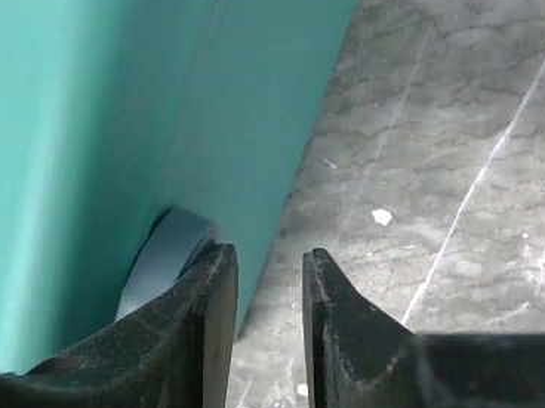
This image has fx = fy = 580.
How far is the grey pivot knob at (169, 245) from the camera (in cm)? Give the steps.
Physical size ≈ 2.4 cm
Opposite edges: (121, 292), (202, 215)
Size in pixels = √((202 - 121)² + (292 - 215)²) = 112 px
Distance from the camera = focal length × physical size / size in pixels = 580 × 2.4 / 112 = 12.4 cm
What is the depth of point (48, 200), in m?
0.10
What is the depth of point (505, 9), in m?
0.21
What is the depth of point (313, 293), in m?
0.11
